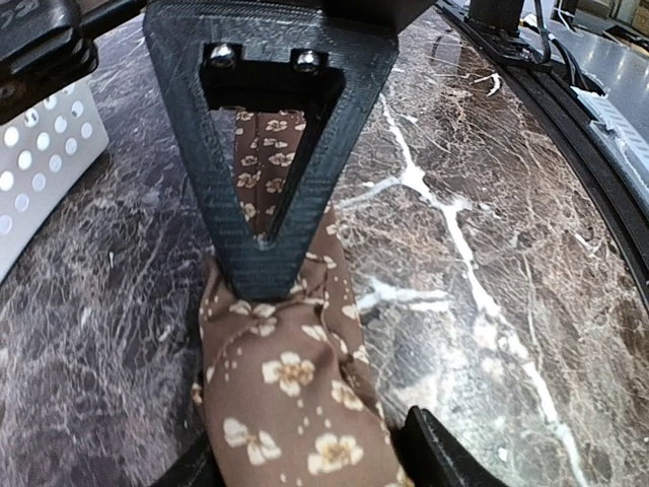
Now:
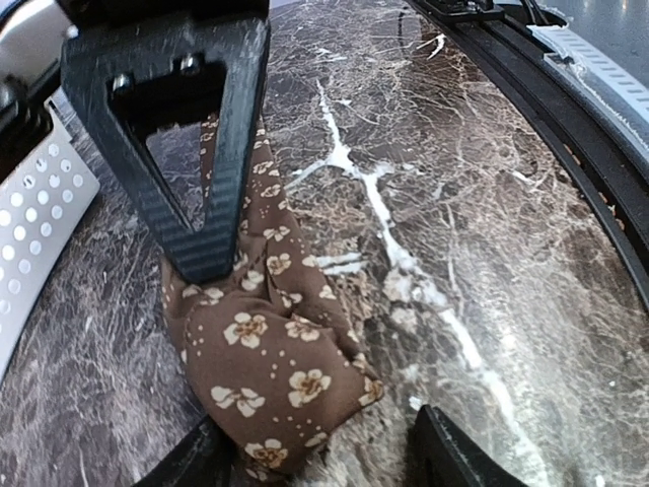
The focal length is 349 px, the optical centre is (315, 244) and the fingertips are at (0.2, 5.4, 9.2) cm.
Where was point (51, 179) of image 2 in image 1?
[57, 121]
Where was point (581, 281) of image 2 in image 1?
[628, 347]
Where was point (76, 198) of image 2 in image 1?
[80, 151]
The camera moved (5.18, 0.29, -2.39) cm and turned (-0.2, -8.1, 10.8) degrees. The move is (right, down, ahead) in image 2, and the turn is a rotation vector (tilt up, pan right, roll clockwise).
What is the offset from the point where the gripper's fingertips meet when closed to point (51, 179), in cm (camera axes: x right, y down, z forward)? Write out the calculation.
Same point in image 1: (57, 121)
Lens distortion: too large to triangulate
Depth ≈ 18.4 cm
Right of the camera ≈ -17.8 cm
Down from the camera ≈ -4.4 cm
Offset = (right, down, depth) − fingertips = (-17.8, -4.4, 18.4) − (0.2, 5.4, 9.2) = (-18.0, -9.8, 9.2) cm
Would the fingertips close on that exact spot? no
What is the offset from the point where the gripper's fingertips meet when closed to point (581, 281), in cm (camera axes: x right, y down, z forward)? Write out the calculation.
Same point in image 1: (628, 347)
Lens distortion: too large to triangulate
Depth ≈ 10.7 cm
Right of the camera ≈ 10.3 cm
Down from the camera ≈ 1.4 cm
Offset = (right, down, depth) − fingertips = (10.3, 1.4, 10.7) − (0.2, 5.4, 9.2) = (10.1, -4.0, 1.5) cm
Would the fingertips close on that exact spot? no
